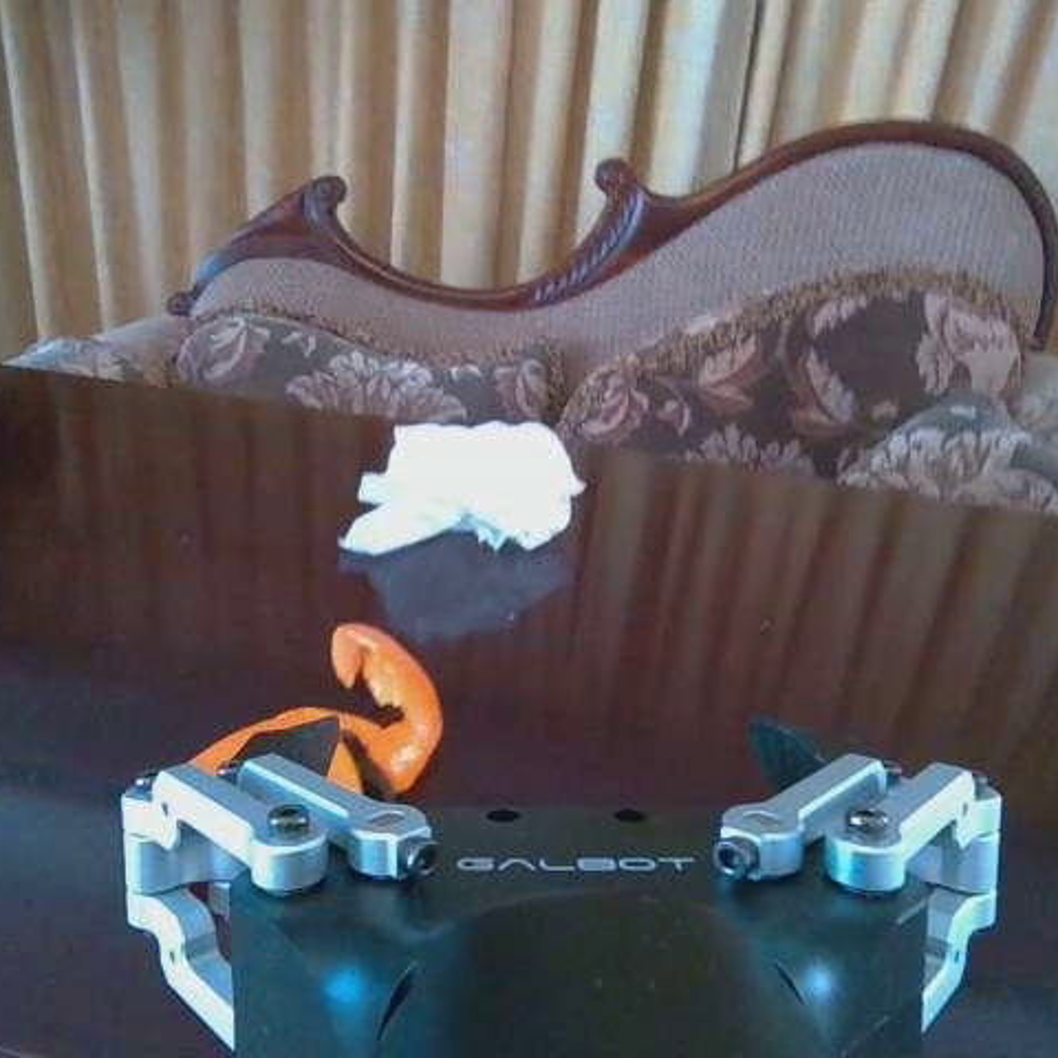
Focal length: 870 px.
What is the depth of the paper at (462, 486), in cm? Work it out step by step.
Actual size ≈ 11.1 cm
Edges: (358, 490), (583, 483)
Size in the image = √((583 - 358)² + (490 - 483)²) = 225 px
Depth = focal length · actual size / size in the image = 870 · 11.1 / 225 = 42.9 cm
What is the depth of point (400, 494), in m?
0.411
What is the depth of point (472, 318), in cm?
169.6
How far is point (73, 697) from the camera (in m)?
0.291
